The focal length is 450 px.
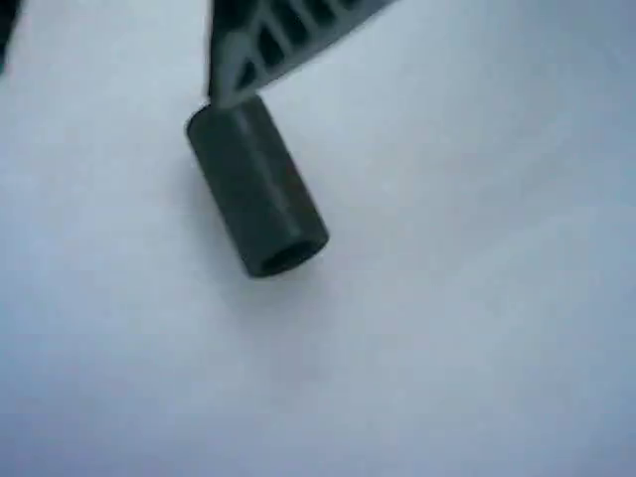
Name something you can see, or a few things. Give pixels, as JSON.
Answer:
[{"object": "loose black sleeve", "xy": [258, 194]}]

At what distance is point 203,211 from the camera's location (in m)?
0.23

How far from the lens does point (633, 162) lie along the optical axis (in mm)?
240
